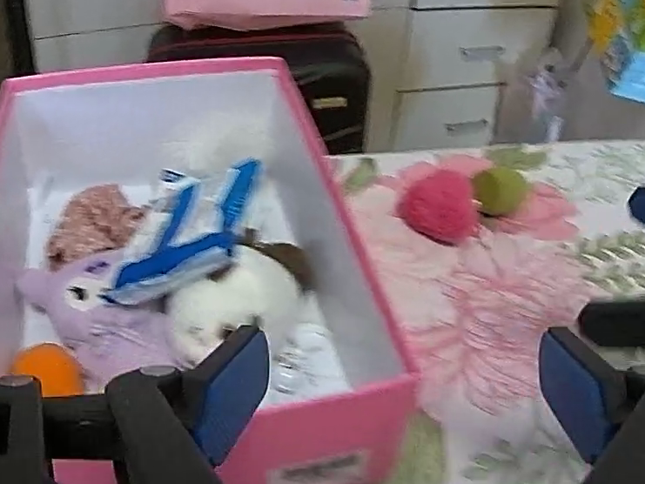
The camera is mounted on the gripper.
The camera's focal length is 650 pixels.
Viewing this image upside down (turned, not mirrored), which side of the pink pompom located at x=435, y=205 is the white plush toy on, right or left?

Right

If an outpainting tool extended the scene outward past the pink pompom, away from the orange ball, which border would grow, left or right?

Right

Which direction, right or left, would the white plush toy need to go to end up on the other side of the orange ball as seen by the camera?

Left

